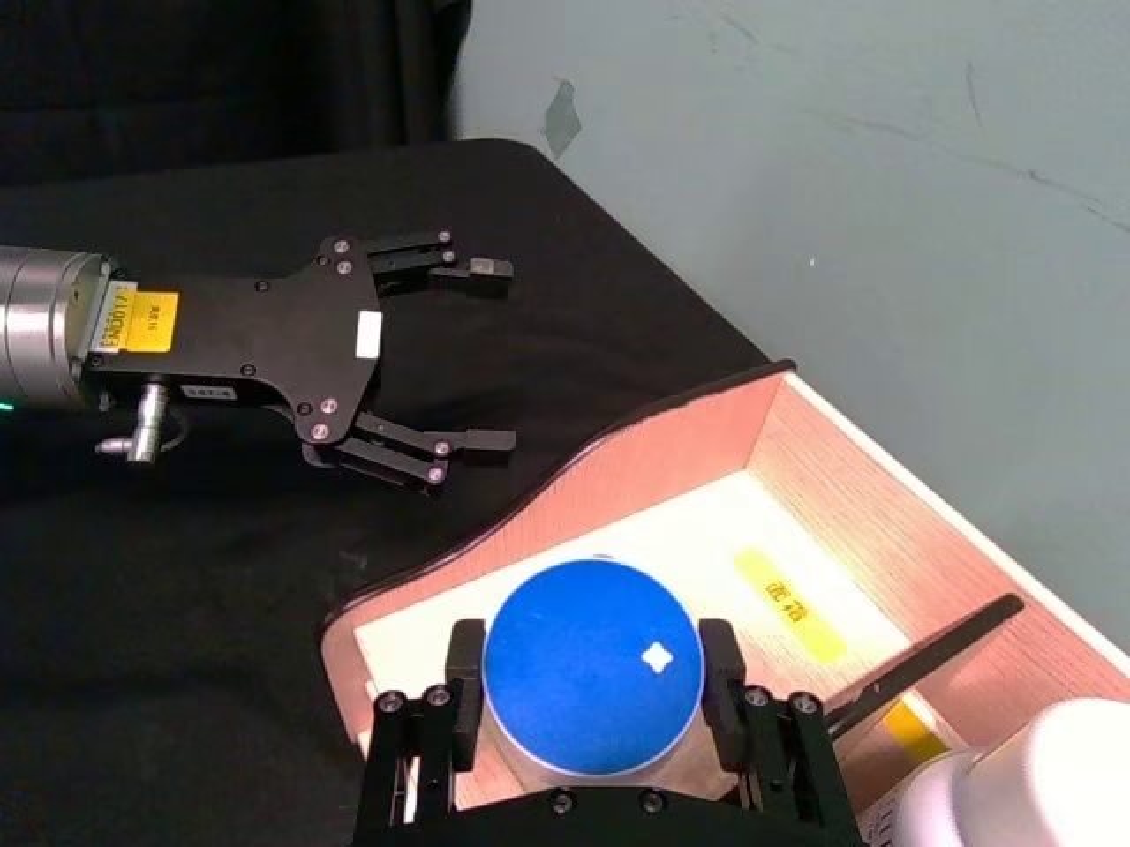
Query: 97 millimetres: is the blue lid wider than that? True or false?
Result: False
